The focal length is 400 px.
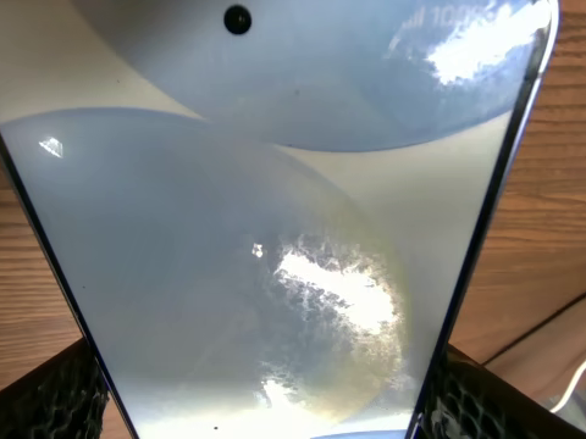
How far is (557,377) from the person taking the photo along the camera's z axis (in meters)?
0.613

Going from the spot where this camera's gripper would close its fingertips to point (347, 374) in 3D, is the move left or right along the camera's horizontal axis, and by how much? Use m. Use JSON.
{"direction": "right", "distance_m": 0.017}

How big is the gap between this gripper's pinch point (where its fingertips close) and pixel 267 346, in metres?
0.015

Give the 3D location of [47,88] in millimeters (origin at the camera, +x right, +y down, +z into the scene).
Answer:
(-35, -19, 55)

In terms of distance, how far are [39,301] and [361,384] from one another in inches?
5.91

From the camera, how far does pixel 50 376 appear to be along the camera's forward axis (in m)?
0.069

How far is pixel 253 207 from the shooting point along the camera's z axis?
0.217 feet

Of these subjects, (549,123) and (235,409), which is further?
(549,123)

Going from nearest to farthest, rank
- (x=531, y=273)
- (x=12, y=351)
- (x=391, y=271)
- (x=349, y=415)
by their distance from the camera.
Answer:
(x=391, y=271) < (x=349, y=415) < (x=12, y=351) < (x=531, y=273)

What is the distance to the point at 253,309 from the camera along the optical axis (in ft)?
0.253

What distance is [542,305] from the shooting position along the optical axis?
0.384 metres

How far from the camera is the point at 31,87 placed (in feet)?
0.179

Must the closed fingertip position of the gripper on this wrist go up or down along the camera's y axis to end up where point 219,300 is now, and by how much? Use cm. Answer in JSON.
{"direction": "up", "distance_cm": 1.8}

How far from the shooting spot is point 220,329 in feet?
0.260

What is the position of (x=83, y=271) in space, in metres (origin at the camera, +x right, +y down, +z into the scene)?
(-0.038, 0.009, 0.070)

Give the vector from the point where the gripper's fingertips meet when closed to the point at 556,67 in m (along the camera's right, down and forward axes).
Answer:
(0.126, -0.103, 0.090)

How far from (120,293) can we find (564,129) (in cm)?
23.8

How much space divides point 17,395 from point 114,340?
1.9cm

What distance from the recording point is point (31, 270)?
156 millimetres

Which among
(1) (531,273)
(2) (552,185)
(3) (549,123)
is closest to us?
(3) (549,123)

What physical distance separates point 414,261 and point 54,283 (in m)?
0.156

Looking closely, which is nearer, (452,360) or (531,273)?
(452,360)

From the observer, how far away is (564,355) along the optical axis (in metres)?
0.538

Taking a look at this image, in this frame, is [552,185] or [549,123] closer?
[549,123]

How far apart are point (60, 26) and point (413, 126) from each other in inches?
1.99

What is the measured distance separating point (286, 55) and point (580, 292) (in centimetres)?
45.4

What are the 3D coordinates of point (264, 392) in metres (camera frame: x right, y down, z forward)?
(-0.007, 0.039, 0.090)
